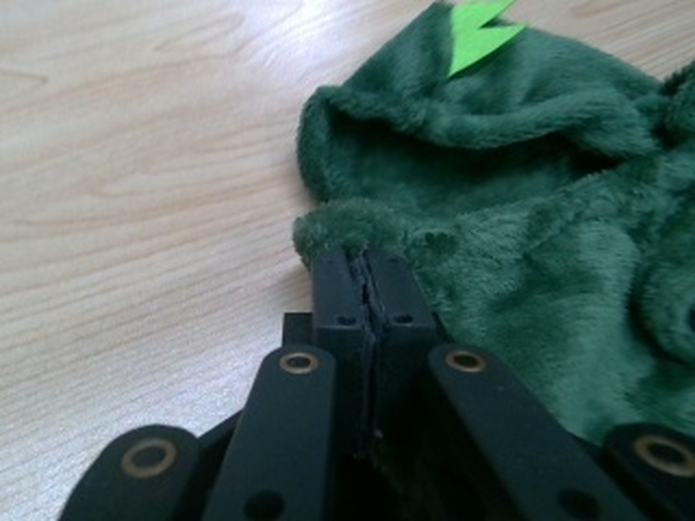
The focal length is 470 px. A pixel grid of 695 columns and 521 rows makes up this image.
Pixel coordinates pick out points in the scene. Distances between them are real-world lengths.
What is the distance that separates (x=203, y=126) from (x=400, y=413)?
0.114 metres

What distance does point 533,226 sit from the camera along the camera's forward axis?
11.2 cm

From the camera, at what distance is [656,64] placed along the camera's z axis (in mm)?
206

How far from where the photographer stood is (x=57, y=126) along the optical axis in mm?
141

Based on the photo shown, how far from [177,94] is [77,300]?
0.254 ft

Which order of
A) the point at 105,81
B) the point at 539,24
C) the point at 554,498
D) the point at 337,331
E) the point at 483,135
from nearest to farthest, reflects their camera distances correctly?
the point at 554,498 → the point at 337,331 → the point at 483,135 → the point at 105,81 → the point at 539,24

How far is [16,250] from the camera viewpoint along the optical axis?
12.2 centimetres

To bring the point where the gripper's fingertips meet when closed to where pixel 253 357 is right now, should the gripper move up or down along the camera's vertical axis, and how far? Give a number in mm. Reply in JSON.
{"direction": "down", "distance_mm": 18}

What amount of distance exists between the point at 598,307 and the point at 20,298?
137 millimetres

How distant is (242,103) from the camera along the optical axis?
0.158 metres

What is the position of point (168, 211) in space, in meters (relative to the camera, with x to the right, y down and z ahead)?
(-0.053, -0.014, 0.135)

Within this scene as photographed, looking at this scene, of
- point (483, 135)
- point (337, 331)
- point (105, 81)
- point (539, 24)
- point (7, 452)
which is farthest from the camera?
point (539, 24)

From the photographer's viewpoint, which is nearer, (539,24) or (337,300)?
(337,300)

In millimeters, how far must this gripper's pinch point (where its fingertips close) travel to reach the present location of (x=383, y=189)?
40

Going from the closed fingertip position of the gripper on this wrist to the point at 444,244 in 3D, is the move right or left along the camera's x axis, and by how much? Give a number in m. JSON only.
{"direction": "right", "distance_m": 0.022}

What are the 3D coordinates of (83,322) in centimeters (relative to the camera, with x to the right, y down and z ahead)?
(-6.9, 1.6, 11.7)

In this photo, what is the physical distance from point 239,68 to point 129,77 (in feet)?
0.125

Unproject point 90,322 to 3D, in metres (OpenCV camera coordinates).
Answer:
(-0.067, 0.016, 0.117)

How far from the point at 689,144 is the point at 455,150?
0.058 metres

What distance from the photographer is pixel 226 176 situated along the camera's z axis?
144 mm

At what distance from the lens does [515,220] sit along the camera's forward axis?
11.3cm

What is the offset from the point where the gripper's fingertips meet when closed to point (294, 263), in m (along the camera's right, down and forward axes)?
(-0.015, -0.007, 0.022)

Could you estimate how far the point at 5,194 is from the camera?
0.128 m

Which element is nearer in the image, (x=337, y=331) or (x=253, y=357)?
(x=337, y=331)

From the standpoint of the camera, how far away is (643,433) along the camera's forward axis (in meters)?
0.061

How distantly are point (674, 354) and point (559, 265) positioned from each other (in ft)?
0.091

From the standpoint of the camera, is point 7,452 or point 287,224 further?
point 287,224
